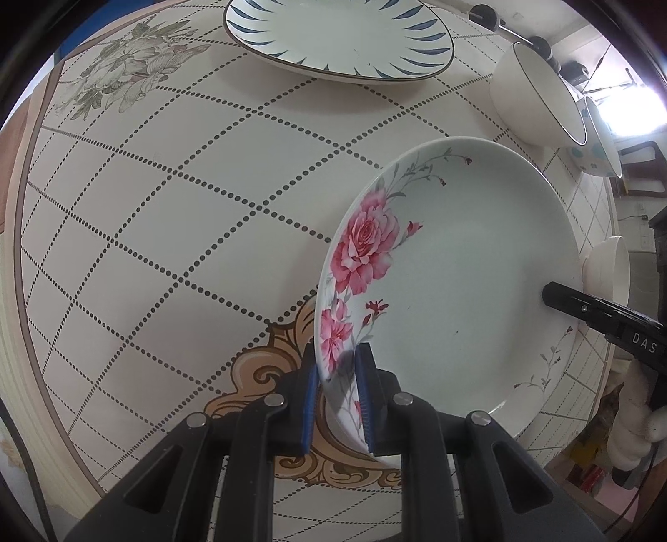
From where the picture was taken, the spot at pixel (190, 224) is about thirteen centimetres away.
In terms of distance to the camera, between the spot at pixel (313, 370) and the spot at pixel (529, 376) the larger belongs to the spot at pixel (529, 376).
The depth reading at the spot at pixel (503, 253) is fifteen centimetres.
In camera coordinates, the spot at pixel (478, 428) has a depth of six centimetres.
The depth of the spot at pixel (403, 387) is fourteen centimetres.
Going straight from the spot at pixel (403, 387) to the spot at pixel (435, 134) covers seventeen centimetres.
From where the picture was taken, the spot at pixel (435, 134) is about fifteen centimetres away.
